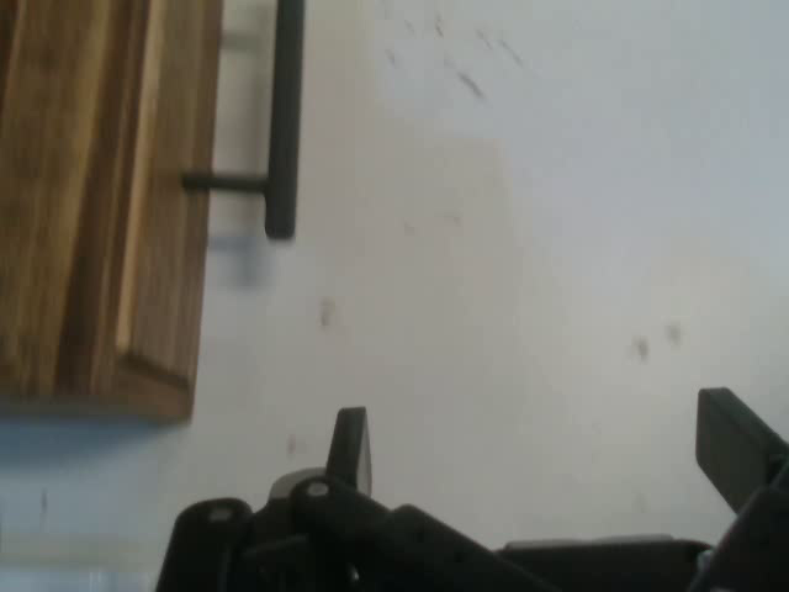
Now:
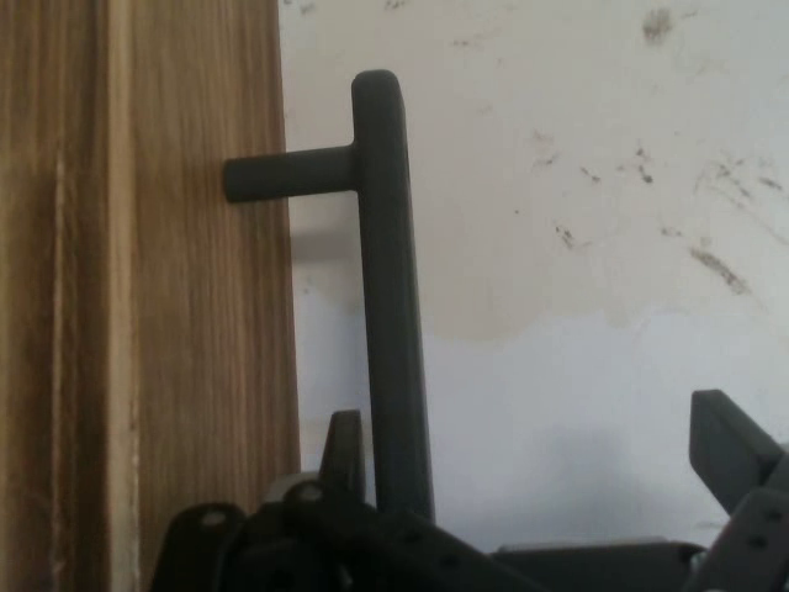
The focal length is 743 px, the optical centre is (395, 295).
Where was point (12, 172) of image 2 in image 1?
out of view
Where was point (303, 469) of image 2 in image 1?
[214, 169]
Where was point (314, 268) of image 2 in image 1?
[237, 56]
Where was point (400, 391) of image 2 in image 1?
[289, 87]
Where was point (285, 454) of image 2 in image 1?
[208, 146]
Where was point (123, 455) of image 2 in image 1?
[157, 34]
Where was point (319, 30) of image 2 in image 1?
out of view
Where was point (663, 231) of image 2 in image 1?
[446, 65]
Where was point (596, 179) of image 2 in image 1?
[413, 32]
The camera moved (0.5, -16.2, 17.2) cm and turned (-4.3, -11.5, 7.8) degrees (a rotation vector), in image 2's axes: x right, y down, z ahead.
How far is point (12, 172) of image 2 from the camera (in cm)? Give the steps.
Same point in image 1: out of view, so can't triangulate
Estimated depth ≈ 16.0 cm
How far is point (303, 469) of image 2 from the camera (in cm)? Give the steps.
Same point in image 1: (214, 169)
Lens distortion: small
With the camera's turn undone = (214, 169) rotated by (4.3, 11.5, -7.8) degrees = (346, 131)
Shift in y = 131 − 469 = -338 px
Pixels from centre = 131 − 295 = -164 px
Depth = (focal length × move down − pixels from centre × move ahead) / shift = (743 × (-16.2) − (-164) × 17.2) / (-338) = (-12036.6 − (-2820.8)) / (-338) = -9215.8 / (-338) = 27.3 cm
